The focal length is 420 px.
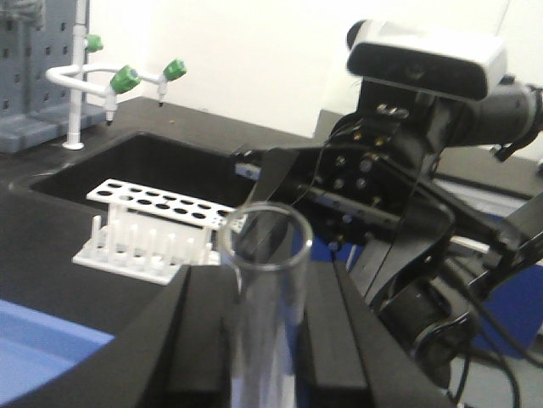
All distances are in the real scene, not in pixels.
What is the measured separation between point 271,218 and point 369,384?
48 mm

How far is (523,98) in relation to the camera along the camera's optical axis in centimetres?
34.2

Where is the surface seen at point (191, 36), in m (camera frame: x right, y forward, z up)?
(-0.264, 1.557, 0.557)

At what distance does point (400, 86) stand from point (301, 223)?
0.518 feet

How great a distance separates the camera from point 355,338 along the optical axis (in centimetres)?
8.6

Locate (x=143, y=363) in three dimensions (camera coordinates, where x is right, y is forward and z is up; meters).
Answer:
(-0.021, 0.075, -0.031)

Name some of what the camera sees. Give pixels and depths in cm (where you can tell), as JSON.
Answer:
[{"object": "clear glass test tube", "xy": [264, 341]}, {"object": "sink", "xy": [170, 162], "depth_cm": 124.2}, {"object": "white rack", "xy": [148, 224], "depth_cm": 61.0}]

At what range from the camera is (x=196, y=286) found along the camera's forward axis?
0.105m

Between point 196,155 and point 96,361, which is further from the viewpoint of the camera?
point 196,155

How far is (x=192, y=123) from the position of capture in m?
1.441

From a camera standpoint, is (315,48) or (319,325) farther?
(315,48)

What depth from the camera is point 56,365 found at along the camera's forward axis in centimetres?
44.3

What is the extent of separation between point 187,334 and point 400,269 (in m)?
0.147

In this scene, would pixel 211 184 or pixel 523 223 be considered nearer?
pixel 523 223

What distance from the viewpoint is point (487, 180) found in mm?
1419

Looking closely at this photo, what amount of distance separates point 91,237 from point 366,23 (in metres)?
0.580

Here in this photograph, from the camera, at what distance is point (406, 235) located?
0.219 meters

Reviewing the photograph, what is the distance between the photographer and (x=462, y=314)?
0.423 m
